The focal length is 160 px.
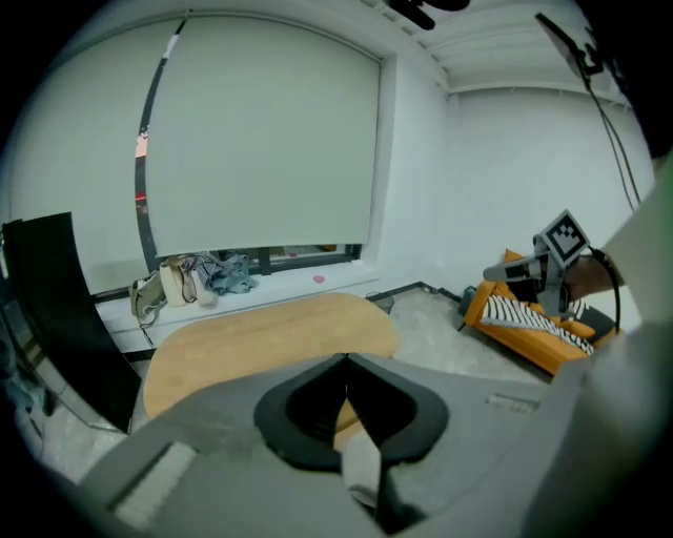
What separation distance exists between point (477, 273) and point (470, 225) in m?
0.551

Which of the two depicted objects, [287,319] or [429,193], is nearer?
[287,319]

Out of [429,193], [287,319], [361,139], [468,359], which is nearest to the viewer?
[287,319]

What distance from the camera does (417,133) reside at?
1083mm

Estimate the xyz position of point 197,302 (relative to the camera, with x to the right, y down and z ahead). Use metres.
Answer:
(-0.841, 0.176, 0.736)

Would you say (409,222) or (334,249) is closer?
(409,222)

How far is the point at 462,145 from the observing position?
124.3cm

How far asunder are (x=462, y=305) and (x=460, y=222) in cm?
94.6

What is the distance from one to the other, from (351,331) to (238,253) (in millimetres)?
992

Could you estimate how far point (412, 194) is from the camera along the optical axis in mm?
1316

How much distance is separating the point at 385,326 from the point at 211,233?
3.830 feet

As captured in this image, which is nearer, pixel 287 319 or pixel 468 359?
pixel 287 319

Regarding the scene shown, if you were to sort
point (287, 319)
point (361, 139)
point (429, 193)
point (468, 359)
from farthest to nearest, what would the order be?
point (429, 193) > point (361, 139) > point (468, 359) > point (287, 319)

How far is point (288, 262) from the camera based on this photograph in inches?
52.71

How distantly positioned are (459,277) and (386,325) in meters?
1.584

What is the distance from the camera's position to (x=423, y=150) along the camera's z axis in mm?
1184

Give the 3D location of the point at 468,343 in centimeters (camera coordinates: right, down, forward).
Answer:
(110.7, 61.3, 107.5)

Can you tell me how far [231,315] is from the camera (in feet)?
2.047

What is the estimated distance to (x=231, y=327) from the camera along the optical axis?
1.824 ft

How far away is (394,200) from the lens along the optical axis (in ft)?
4.073

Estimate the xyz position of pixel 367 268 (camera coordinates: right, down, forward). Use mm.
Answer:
(259, -36, 1480)

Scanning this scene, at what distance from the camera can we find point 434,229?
5.550 ft

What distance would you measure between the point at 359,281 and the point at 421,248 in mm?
887
